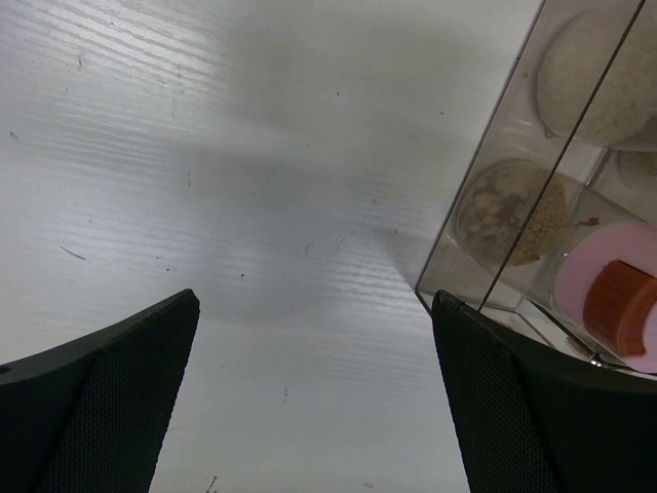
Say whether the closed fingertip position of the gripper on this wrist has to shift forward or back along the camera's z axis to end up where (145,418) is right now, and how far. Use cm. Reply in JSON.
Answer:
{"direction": "back", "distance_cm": 4.1}

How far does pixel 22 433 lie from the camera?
6.7 centimetres

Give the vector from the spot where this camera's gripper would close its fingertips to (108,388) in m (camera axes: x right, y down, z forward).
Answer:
(-0.044, 0.015, -0.058)

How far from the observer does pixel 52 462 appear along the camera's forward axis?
7.4 centimetres

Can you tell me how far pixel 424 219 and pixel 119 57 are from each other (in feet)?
0.540

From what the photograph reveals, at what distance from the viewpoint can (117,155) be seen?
0.181m

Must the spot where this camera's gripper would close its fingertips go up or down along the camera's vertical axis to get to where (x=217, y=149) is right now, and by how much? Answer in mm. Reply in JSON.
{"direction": "up", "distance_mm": 64}

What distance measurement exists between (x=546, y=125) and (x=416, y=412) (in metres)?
0.205

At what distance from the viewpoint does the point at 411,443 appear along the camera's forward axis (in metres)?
0.301

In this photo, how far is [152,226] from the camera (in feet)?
0.648

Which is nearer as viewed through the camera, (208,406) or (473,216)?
(473,216)

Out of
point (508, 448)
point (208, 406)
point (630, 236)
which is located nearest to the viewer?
point (508, 448)

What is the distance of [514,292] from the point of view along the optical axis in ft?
0.849

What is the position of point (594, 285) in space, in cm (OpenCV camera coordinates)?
(9.4, 1.2, 14.1)

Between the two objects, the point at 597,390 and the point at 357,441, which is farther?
the point at 357,441

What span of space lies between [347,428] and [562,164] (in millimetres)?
218

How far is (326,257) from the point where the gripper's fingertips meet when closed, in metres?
0.074

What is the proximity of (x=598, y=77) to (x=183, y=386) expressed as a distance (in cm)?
28.8

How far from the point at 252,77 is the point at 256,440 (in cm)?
22.5

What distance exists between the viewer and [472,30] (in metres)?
0.188

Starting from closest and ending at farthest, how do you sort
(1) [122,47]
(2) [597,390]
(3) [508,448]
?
1. (2) [597,390]
2. (3) [508,448]
3. (1) [122,47]

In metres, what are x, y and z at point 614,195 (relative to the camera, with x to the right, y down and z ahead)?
(0.174, -0.033, 0.243)

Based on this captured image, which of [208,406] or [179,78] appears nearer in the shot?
[179,78]

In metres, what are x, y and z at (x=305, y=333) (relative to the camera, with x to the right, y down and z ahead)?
(-0.014, 0.050, 0.241)

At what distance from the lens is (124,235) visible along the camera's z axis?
197 mm

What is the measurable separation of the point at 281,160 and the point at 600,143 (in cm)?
16.6

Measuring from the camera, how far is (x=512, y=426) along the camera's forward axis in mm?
80
